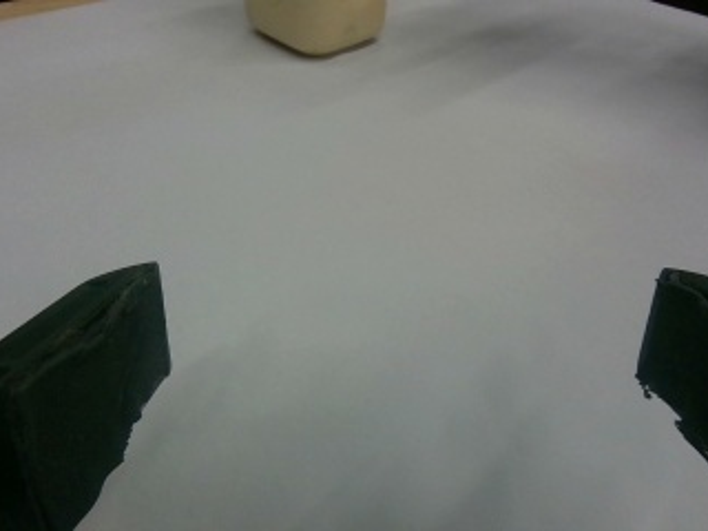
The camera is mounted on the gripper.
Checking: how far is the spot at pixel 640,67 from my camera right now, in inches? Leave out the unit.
14.6
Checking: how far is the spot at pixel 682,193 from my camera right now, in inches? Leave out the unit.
10.0
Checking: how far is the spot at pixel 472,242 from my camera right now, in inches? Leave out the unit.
8.5
